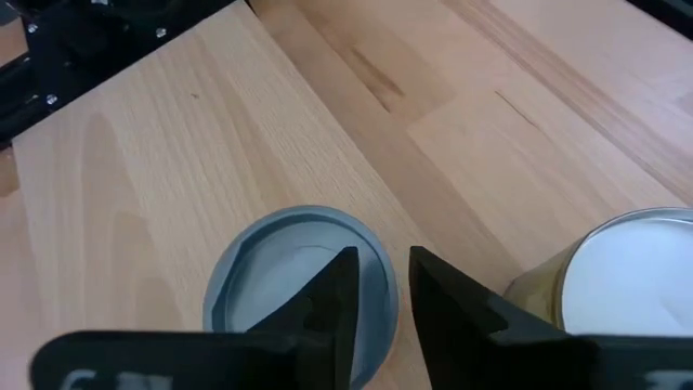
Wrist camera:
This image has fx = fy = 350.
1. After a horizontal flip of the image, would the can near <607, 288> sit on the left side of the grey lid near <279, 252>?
yes
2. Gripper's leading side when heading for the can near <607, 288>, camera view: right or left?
right
